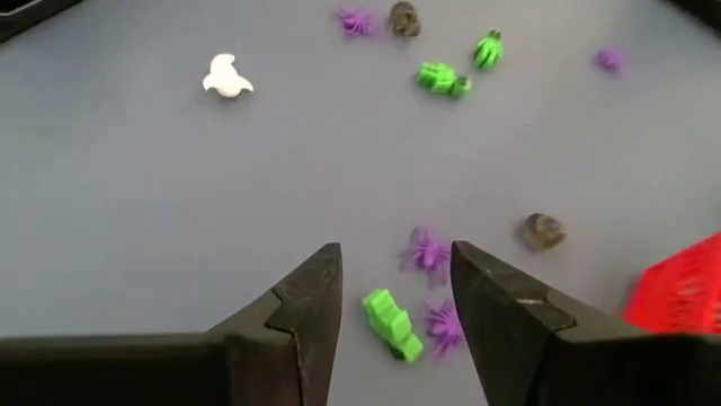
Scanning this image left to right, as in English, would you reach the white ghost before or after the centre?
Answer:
Before
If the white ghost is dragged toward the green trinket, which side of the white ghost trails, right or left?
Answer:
Left
